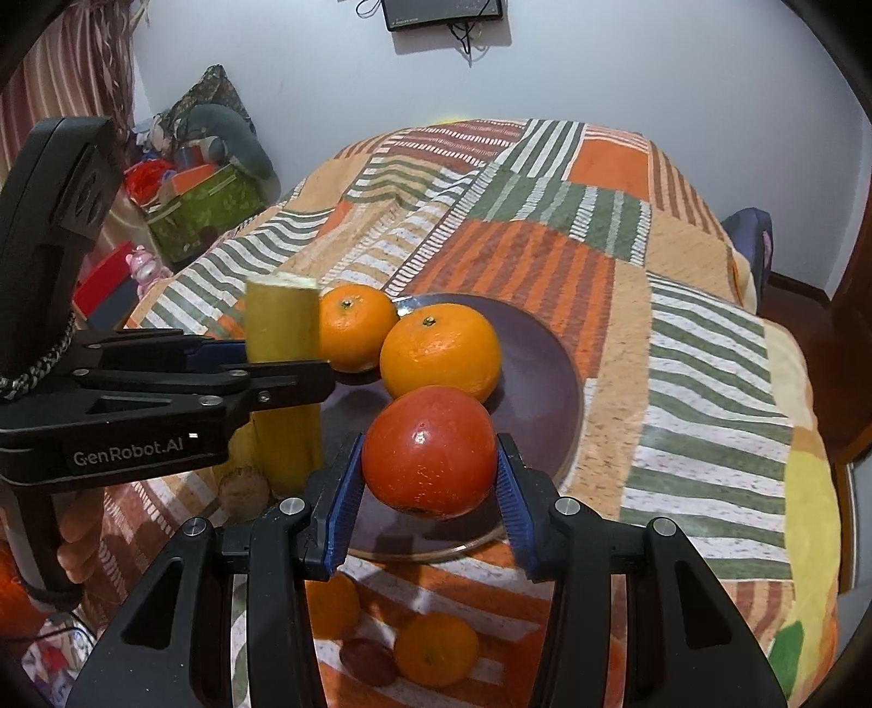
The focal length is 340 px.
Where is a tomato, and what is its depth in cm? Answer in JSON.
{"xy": [428, 461], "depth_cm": 9.1}
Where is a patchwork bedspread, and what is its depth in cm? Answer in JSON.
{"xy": [579, 225], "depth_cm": 30.5}
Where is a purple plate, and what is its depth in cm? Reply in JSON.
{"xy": [537, 402], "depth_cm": 18.1}
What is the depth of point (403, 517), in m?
0.15
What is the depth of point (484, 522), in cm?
13.5
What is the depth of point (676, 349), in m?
0.19
